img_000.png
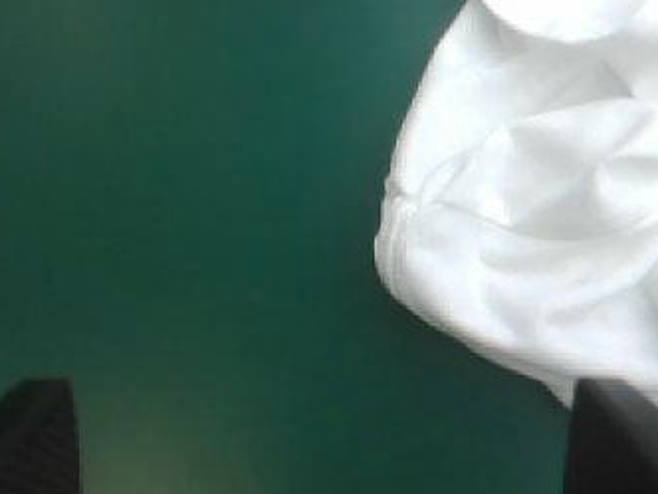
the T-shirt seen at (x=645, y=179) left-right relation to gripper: Right
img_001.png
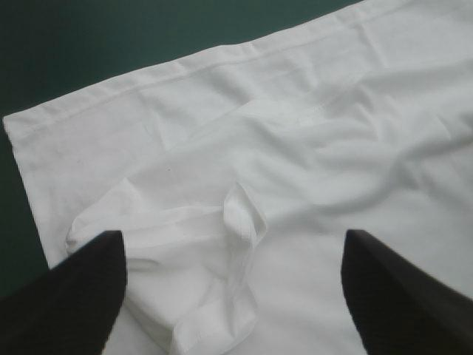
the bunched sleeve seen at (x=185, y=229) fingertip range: 214 millimeters
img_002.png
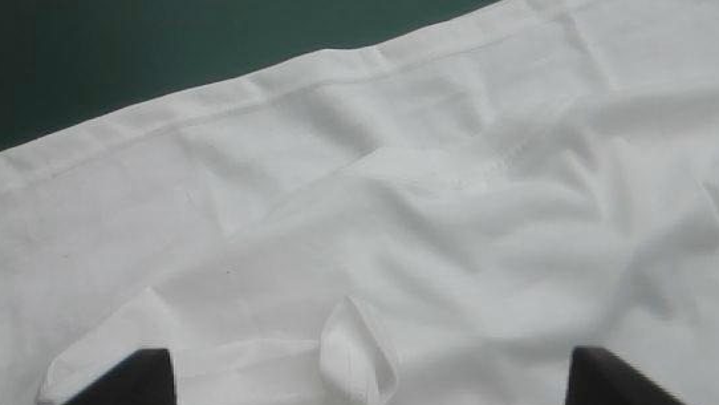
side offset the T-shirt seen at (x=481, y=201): 63 millimeters to the right
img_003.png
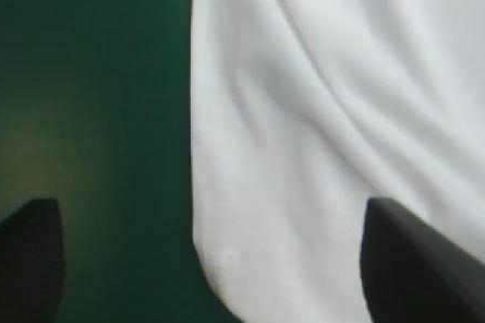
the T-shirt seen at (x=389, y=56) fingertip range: 169 millimeters
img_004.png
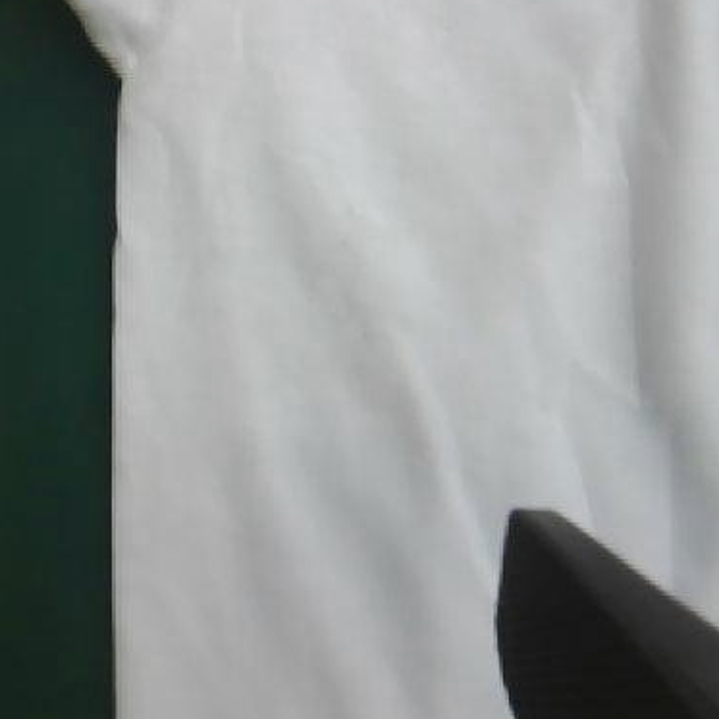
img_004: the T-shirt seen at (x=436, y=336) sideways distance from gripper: 49 millimeters to the right
